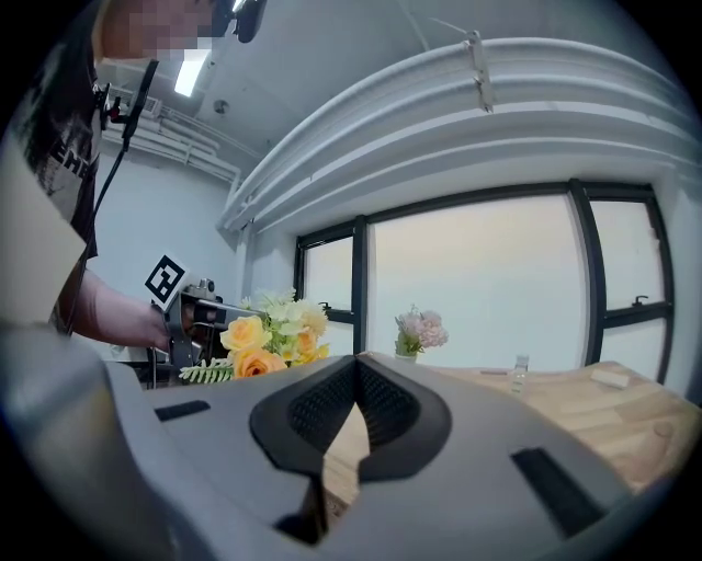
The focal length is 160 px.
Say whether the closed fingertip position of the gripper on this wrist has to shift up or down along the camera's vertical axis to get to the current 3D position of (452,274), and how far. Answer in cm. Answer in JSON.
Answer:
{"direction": "up", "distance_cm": 7.4}

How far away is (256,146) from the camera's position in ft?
6.036

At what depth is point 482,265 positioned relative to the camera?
0.907 metres

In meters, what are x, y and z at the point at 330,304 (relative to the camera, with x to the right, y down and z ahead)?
(-0.224, 0.262, 1.615)

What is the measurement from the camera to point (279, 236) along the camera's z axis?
5.873ft

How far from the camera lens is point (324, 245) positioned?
5.727 ft

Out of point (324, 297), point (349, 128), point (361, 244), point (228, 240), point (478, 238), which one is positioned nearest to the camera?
point (349, 128)

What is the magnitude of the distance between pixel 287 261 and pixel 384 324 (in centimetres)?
131.0

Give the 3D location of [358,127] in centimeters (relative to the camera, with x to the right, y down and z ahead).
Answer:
(2.7, -84.4, 74.3)

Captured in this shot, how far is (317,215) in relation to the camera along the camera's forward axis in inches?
56.31

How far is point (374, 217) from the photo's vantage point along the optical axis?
1368 mm

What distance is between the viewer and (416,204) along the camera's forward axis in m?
1.149

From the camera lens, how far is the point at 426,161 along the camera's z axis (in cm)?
84.8

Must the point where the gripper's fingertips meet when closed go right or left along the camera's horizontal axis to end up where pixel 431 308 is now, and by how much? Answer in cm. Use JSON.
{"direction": "right", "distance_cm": 55.1}

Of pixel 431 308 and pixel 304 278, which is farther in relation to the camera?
pixel 304 278

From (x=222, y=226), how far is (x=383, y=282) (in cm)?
236.4

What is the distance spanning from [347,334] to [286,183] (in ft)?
4.641

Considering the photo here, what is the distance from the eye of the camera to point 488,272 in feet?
2.885

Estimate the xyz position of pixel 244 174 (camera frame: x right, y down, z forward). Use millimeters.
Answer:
(-1577, -1488, 1910)

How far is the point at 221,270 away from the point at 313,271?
149.1cm

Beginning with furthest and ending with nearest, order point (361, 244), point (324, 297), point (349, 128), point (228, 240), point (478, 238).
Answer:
point (228, 240) → point (324, 297) → point (361, 244) → point (478, 238) → point (349, 128)

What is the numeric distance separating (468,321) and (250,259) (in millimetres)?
2579

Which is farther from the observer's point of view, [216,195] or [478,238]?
[216,195]

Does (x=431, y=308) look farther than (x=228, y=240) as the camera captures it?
No

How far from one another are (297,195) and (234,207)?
0.815 m

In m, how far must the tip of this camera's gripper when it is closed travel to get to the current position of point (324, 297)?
1.610

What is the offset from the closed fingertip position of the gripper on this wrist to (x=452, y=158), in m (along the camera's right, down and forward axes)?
(0.578, -0.742, 0.642)
